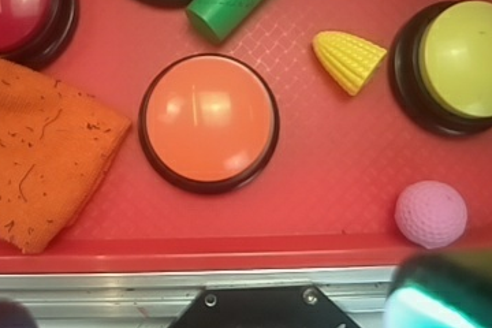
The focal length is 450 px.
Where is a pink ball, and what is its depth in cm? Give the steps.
Position in the image: (432, 213)
Edge pixels: (394, 215), (468, 215)
Apparent size = 468 - 394 = 74 px
True size ~ 4.4 cm
Depth = focal length * true size / apparent size = 450 * 4.4 / 74 = 26.8 cm
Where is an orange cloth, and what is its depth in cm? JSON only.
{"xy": [17, 153], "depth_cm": 26.8}
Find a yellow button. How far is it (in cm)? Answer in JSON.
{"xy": [473, 62], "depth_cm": 25.4}
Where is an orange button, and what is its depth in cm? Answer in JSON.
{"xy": [211, 119], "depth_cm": 25.3}
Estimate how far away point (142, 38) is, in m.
0.288
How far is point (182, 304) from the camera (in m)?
0.279
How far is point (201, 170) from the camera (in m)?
0.255
